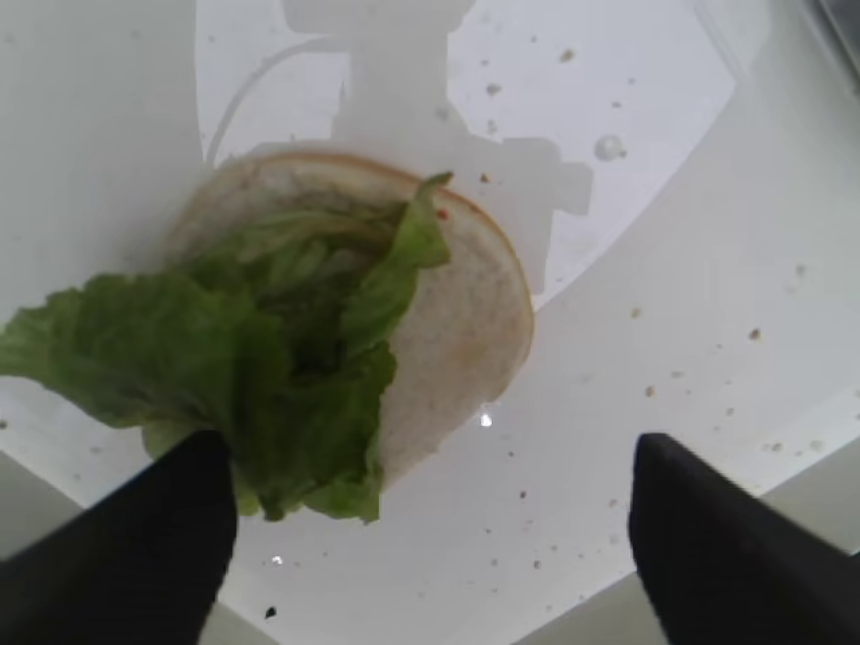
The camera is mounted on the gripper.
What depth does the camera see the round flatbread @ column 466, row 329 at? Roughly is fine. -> 0.16 m
